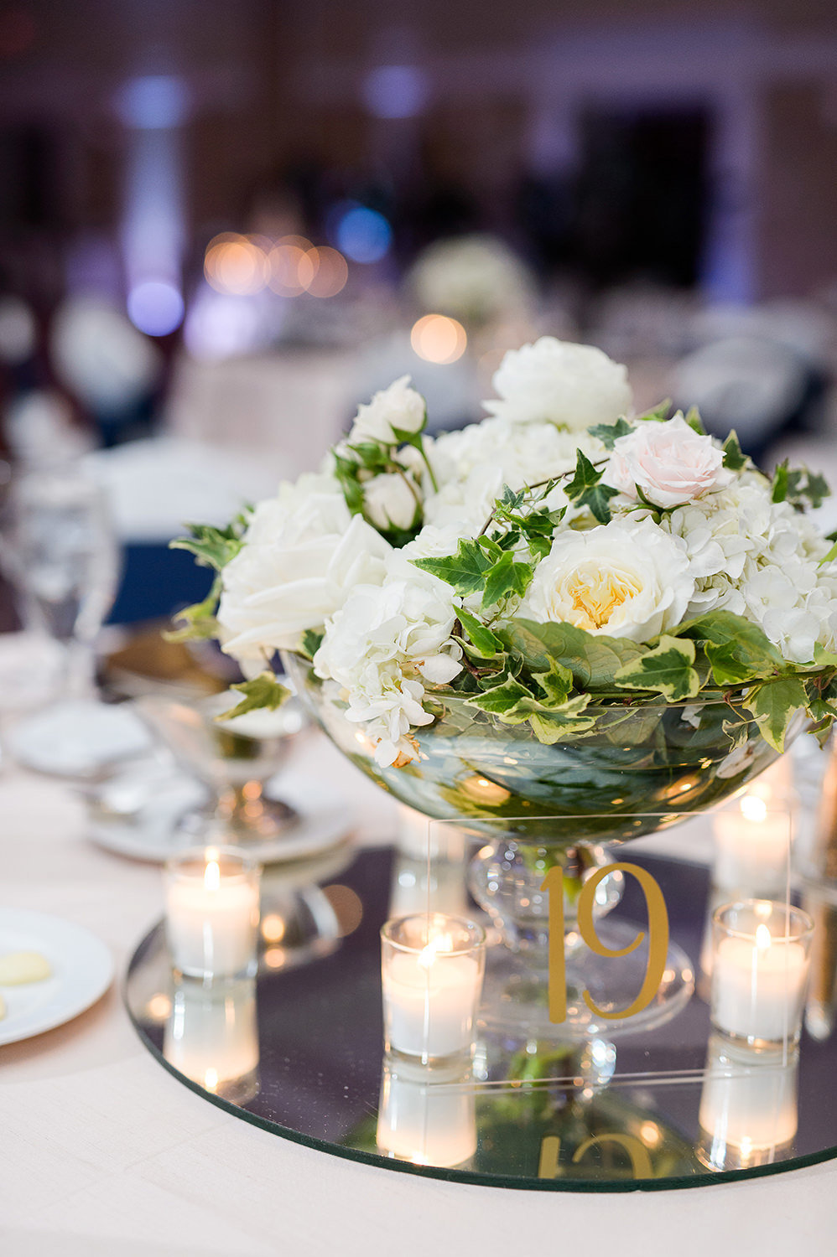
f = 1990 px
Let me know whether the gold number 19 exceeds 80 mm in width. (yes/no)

no

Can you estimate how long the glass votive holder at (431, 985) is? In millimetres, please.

71 mm

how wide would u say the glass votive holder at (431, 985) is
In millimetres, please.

47 mm

